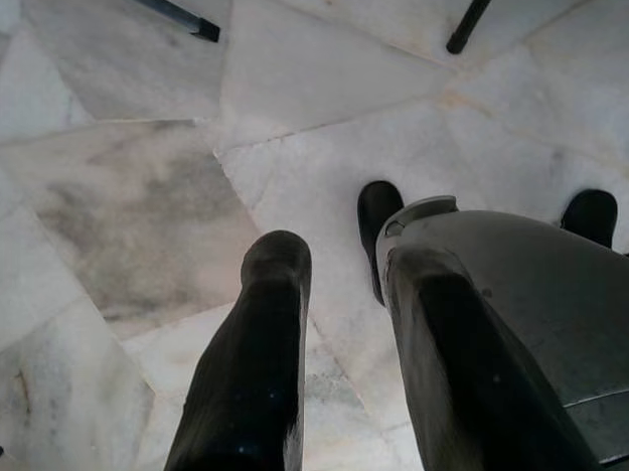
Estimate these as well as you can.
Depth reading at the point at (552, 153)?

about 0.585 m

Find the distance between the point at (226, 60) and the camera.

about 0.592 m

Give the depth of the point at (530, 34) relative to the camera.

about 0.560 m

From where the camera stands, is the point at (10, 404) or the point at (197, 167) closer?

the point at (197, 167)

Using depth, how far is the point at (591, 201) from the point at (226, 60)?

about 0.562 m

what is distance between the point at (10, 404) and the point at (338, 40)

about 0.823 m

